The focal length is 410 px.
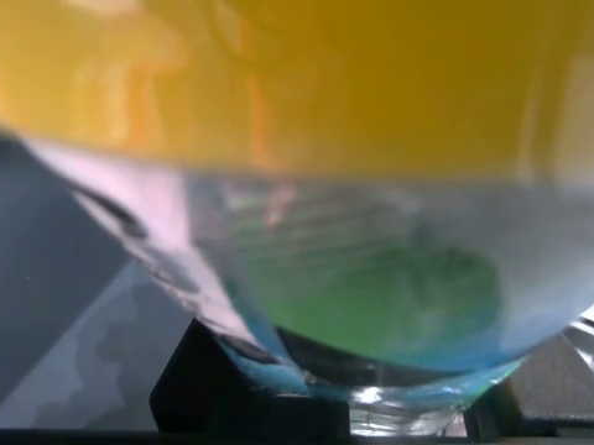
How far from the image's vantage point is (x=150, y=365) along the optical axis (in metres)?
0.252

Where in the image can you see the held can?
[352,272]

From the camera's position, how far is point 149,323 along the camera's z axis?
0.269m

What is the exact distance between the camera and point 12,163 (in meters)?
0.323

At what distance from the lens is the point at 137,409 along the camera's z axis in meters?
0.236

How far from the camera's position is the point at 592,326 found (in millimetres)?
340

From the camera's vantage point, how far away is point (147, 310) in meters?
0.274
